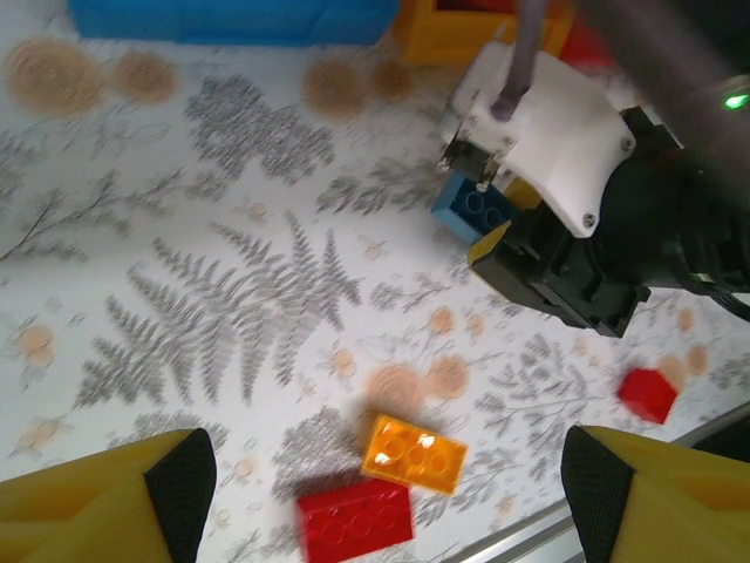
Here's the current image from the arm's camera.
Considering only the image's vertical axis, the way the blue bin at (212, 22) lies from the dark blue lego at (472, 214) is up.
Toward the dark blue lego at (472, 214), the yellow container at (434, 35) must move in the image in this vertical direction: down.
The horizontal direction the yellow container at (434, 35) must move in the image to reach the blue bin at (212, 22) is left.
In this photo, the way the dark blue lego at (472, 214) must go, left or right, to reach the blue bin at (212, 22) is left.
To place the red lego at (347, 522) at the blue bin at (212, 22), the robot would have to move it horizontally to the left in the image.
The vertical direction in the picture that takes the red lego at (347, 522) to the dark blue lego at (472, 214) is up.
